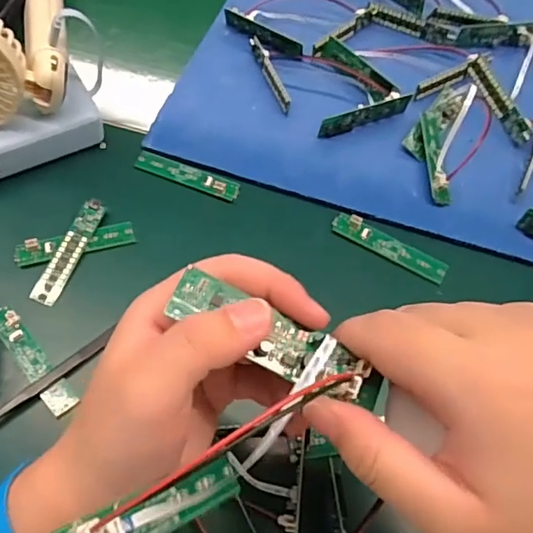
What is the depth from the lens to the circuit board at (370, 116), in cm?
43.3
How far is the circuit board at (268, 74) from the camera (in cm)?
45.6
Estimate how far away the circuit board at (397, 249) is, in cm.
38.4
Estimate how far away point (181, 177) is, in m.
0.41
